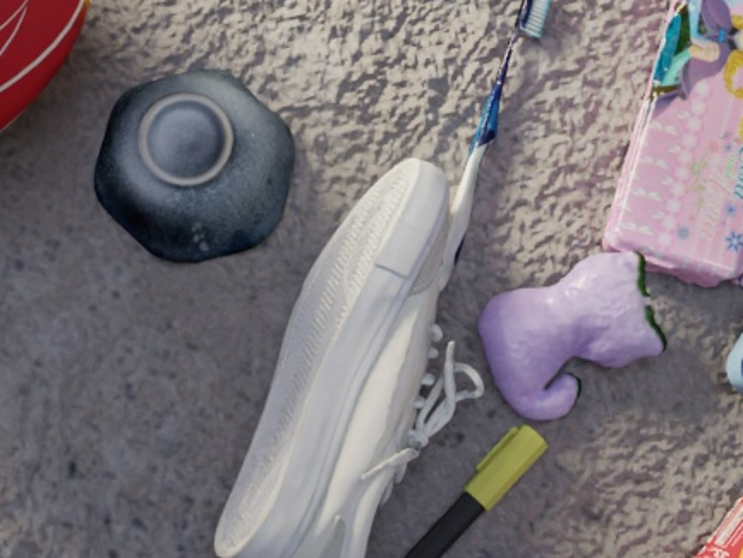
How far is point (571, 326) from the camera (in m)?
0.85
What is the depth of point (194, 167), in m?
0.82
